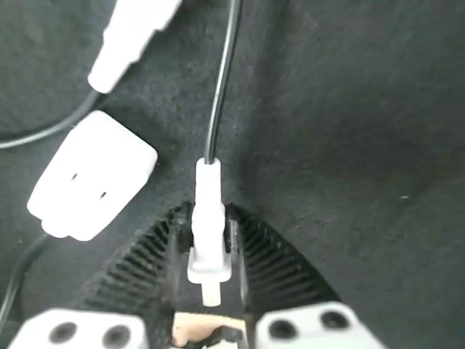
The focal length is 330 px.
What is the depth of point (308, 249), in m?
0.16
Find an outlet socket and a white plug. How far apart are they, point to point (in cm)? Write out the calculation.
Outlet socket: at (91, 178), depth ≈ 11.7 cm
White plug: at (209, 185), depth ≈ 11.8 cm
Gap in the image plane ≈ 4.2 cm
Depth gap = 11.8 - 11.7 = 0.1 cm
Distance = sqrt(gap in the image plane^2 + depth gap^2) = sqrt(4.2^2 + 0.1^2) = 4.2 cm
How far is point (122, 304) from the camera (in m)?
0.08
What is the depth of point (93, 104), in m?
0.12
